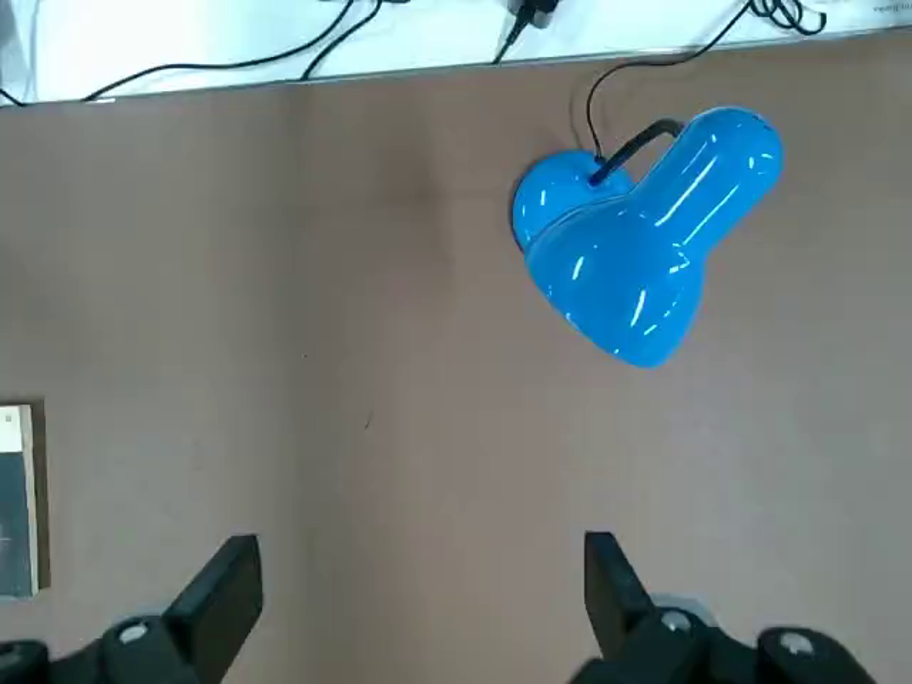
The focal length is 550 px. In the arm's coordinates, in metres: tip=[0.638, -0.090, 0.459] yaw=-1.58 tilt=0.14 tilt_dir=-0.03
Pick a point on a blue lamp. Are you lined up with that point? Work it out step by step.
Blue lamp: pixel (616, 250)
Spot straight below the gripper: (451, 401)
Gap right in the image ≈ 0.091 m
Gap up in the image ≈ 0.105 m
Image right, in the arm's axes = (cos(yaw), sin(yaw)) = (cos(-1.58), sin(-1.58)) = (-0.009, -1.000)
Image up, in the arm's axes = (-sin(yaw), cos(yaw)) = (1.000, -0.009)
Move = gap right · image right + gap up · image up = 0.091 · (-0.009, -1.000) + 0.105 · (1.000, -0.009) = (0.104, -0.092) m
New position = tip + move = (0.638, -0.090) + (0.104, -0.092) = (0.742, -0.182) m
Distance to move = √(0.104² + (-0.092)²) = 0.139 m
Lined up (within 0.02 m)? 0.139 ≥ 0.02, so no
